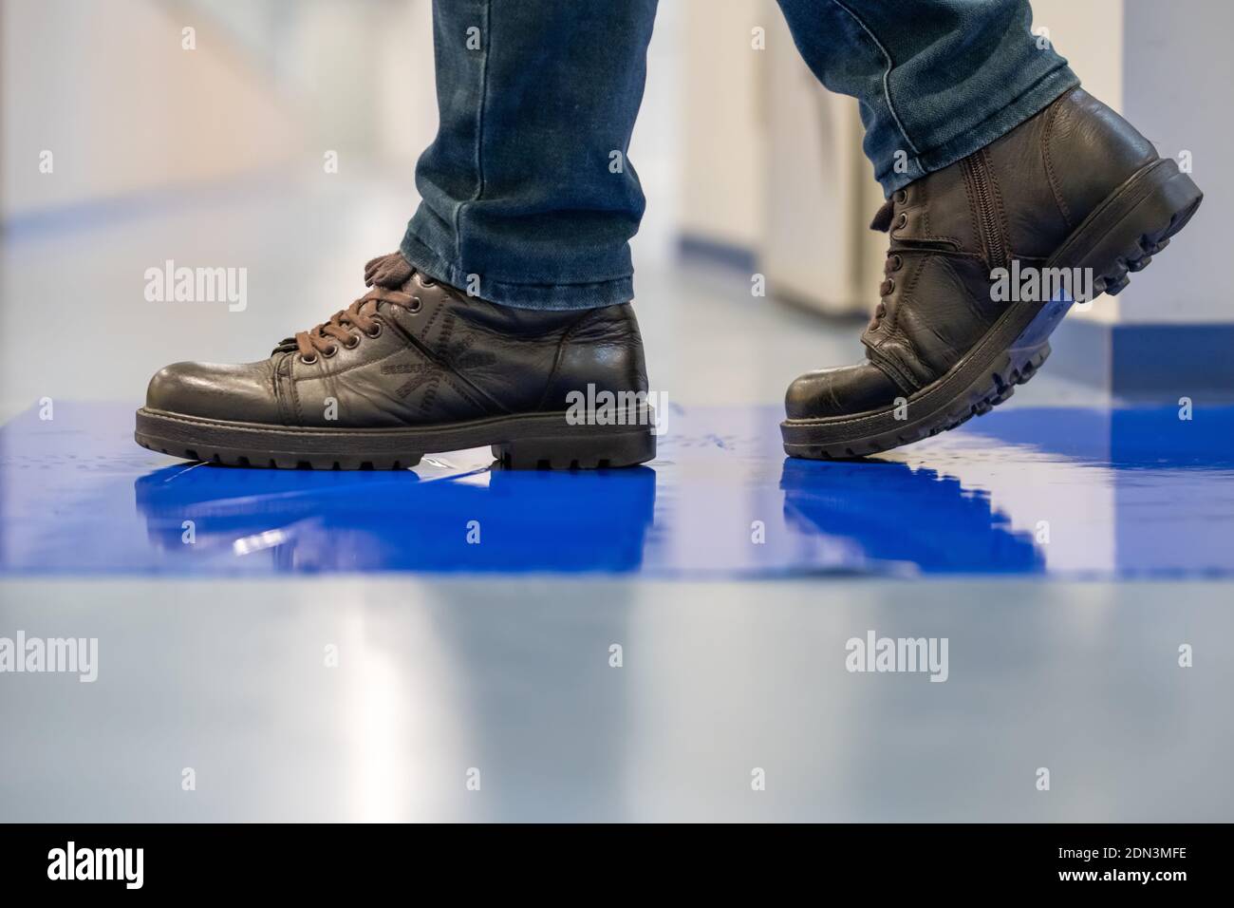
i need the depth for the brown leather shoe seen at <418, 386>
Answer: 1.23 metres
How far does the camera sit from the shoe sole seen at <400, 444>?
Answer: 1.24 metres
Is point <1137, 776> nearer to the camera than the shoe toe cap seen at <215, 391>, or the other way round?
Answer: Point <1137, 776>
How far is the jeans cuff seen at <514, 292> from point <808, 707>?
Answer: 0.36 metres
How far does the camera sit from the jeans cuff seen at <514, 292>?
Answer: 1.22 metres
What's the distance from my viewpoint to the boot heel seen at <579, 451>?
Answer: 1.25 metres
Depth of point <1149, 776> from the viewer?
Answer: 0.93 metres
closest to cam between point <484, 235> and point <808, 707>?
Answer: Point <808, 707>
